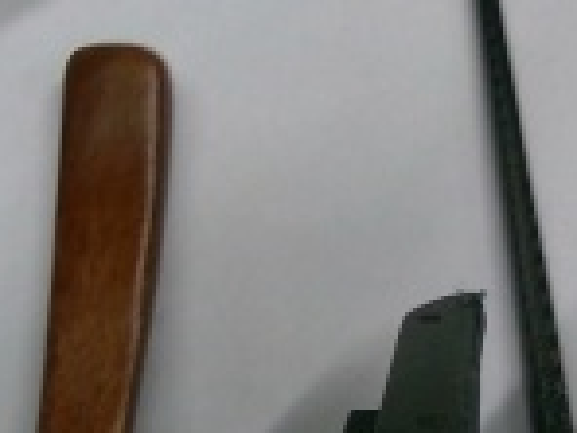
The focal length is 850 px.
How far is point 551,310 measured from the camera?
0.13 meters

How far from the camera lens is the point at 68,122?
14.2 centimetres

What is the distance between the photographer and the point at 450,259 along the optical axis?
134 mm

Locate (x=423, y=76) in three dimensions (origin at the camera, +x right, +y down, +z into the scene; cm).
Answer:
(2.5, -2.6, 15.6)

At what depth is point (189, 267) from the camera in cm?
13.5

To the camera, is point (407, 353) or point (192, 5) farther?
point (192, 5)

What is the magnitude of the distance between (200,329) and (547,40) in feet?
0.28

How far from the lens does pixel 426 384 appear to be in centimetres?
7.9

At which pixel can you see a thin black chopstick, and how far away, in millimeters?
[508,138], 147 millimeters

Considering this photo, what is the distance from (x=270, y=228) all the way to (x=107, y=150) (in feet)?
0.09

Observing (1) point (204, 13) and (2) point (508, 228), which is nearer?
(2) point (508, 228)

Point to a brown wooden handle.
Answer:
(99, 314)

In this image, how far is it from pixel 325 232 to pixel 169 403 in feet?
0.12

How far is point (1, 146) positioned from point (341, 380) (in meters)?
0.07

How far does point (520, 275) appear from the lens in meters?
0.13

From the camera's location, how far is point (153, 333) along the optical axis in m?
0.13

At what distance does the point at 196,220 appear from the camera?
13.9cm

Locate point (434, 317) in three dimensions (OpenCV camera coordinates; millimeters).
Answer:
(16, 11, 95)
